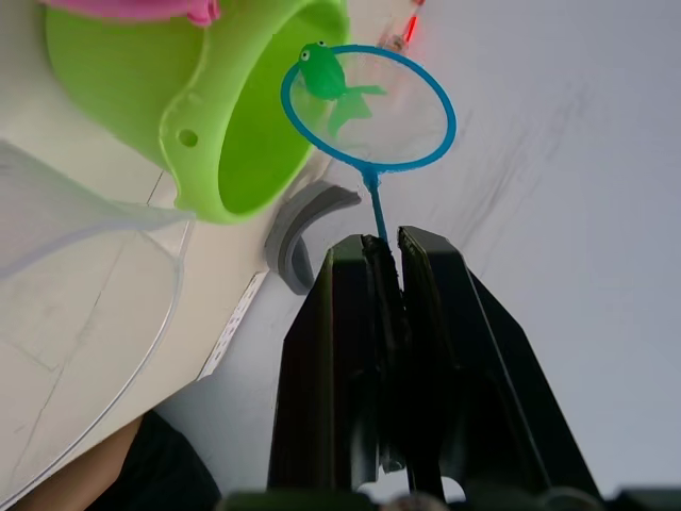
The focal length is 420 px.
The spot at pixel 280,252 and the green toy fish at 321,72: which of them is farther from the lens? -> the spot at pixel 280,252
The spot at pixel 163,88 and the spot at pixel 522,163: which of them is farther from the lens? -> the spot at pixel 522,163
The spot at pixel 472,212 and the spot at pixel 268,192: which of them is farther from the lens? -> the spot at pixel 472,212
The spot at pixel 250,296 and the spot at pixel 369,125: which of them is farther from the lens? -> the spot at pixel 250,296
I need the actual distance from the green toy fish at 321,72 to the spot at pixel 163,88, not the on-screen one. [inches] Don't use digits. -> two inches
